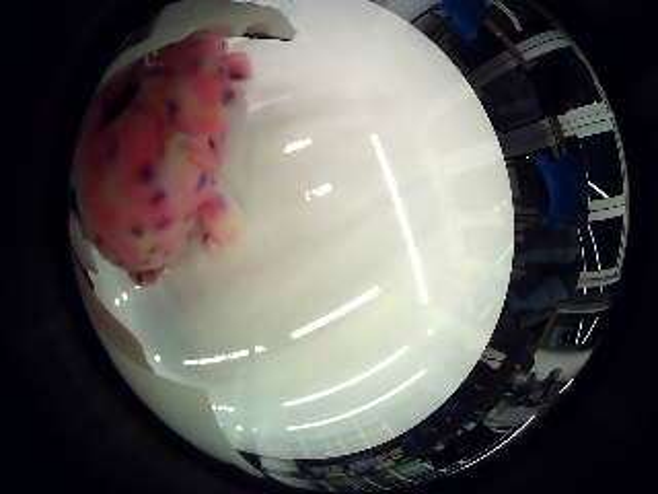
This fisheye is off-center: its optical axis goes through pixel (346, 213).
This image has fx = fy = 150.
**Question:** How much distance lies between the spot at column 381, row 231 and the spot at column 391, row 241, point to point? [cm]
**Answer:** 1.0 centimeters.

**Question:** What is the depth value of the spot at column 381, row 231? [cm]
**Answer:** 8.9 centimeters.

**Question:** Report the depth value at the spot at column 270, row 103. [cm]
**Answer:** 7.3 centimeters.

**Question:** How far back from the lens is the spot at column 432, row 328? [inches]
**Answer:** 3.9 inches.

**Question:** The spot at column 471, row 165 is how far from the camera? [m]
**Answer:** 0.132 meters.

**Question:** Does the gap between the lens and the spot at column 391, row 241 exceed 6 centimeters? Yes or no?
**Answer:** Yes.

